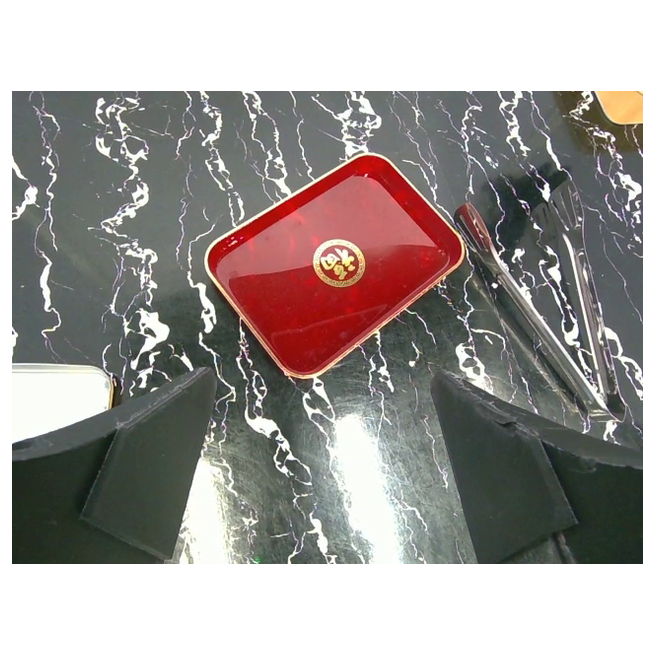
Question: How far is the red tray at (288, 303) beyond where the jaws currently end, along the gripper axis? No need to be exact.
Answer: Approximately 19 cm.

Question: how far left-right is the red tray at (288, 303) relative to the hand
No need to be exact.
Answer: Left: 4 cm.

